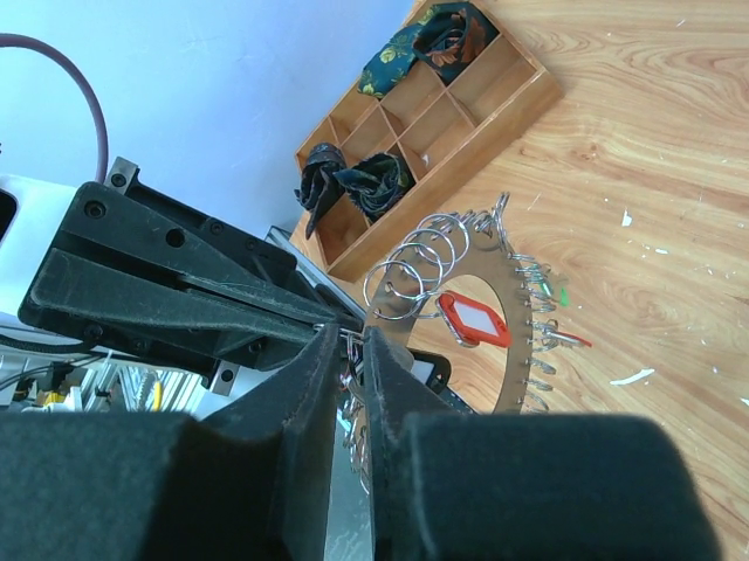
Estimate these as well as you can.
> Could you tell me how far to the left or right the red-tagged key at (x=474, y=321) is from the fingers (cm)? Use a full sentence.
The horizontal offset in the image from the tool tip to the red-tagged key at (x=474, y=321) is 4.8 cm right.
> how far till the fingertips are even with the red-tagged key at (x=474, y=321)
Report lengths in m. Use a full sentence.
Measured along the approach axis, the fingertips are short of the red-tagged key at (x=474, y=321) by 0.023 m.
